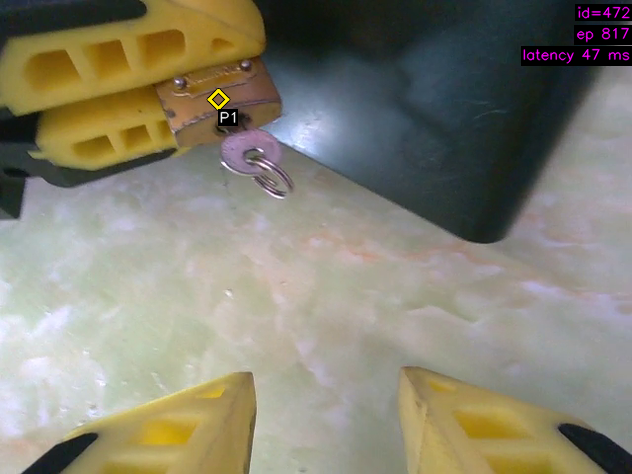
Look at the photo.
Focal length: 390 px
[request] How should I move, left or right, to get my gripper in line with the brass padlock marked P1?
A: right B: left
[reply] B: left
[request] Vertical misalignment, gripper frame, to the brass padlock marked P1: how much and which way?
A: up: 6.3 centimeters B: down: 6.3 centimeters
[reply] A: up: 6.3 centimeters
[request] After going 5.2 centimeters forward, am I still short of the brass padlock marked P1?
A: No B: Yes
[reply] A: No
